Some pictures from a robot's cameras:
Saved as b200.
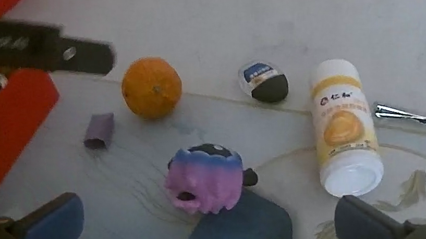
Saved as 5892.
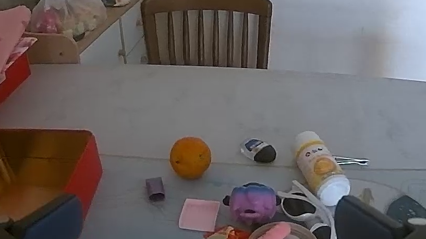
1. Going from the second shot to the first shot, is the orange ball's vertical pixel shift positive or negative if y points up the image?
positive
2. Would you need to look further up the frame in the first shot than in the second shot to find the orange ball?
yes
